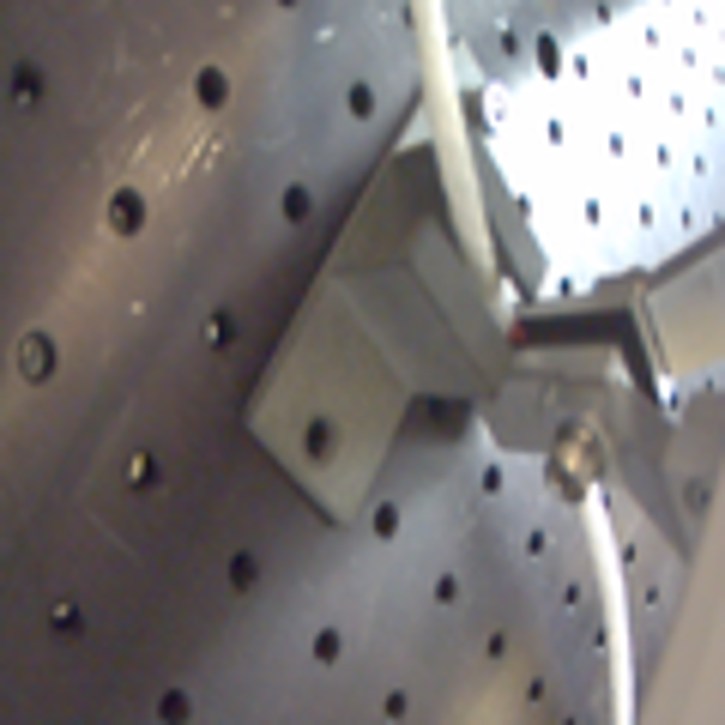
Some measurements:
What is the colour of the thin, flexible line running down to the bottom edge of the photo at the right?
White
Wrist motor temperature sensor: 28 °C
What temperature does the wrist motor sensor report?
The wrist motor sensor reports a temperature of 28 °C.
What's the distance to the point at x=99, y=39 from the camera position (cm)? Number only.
9.7
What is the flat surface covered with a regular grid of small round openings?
It is a perforated metal table or plate.
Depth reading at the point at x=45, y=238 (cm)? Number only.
9.3
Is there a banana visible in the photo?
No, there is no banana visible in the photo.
